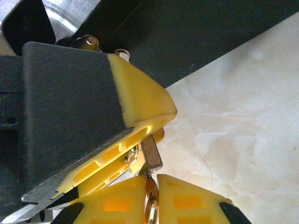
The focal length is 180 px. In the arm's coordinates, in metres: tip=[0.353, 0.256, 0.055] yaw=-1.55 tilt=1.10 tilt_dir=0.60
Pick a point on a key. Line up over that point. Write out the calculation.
Key: at (152, 190)
Where the gripper would land: (150, 183)
Offset right in the picture ≈ 0.004 m
Offset up in the picture ≈ -0.003 m
Picture right, in the arm's axes = (cos(yaw), sin(yaw)) = (cos(-1.55), sin(-1.55)) = (0.021, -1.000)
Picture up, in the arm's axes = (-sin(yaw), cos(yaw)) = (1.000, 0.021)
Move = offset right × picture right + offset up × picture up = 0.004 × (0.021, -1.000) + (-0.003) × (1.000, 0.021) = (-0.003, -0.004) m
Target = tip + move = (0.353, 0.256) + (-0.003, -0.004) = (0.350, 0.252) m
Length of the move = √((-0.003)² + (-0.004)²) = 0.005 m
Lined up before the move (within 0.02 m)? 0.005 < 0.02, so yes
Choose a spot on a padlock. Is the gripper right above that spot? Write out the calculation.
Padlock: at (153, 156)
Where the gripper would land: (150, 183)
Offset right in the picture ≈ 0.011 m
Offset up in the picture ≈ 0.011 m
Picture right, in the arm's axes = (cos(yaw), sin(yaw)) = (cos(-1.55), sin(-1.55)) = (0.021, -1.000)
Picture up, in the arm's axes = (-sin(yaw), cos(yaw)) = (1.000, 0.021)
Move = offset right × picture right + offset up × picture up = 0.011 × (0.021, -1.000) + 0.011 × (1.000, 0.021) = (0.011, -0.011) m
Target = tip + move = (0.353, 0.256) + (0.011, -0.011) = (0.364, 0.245) m
Length of the move = √(0.011² + (-0.011)²) = 0.016 m
Lined up (within 0.02 m)? 0.016 < 0.02, so yes
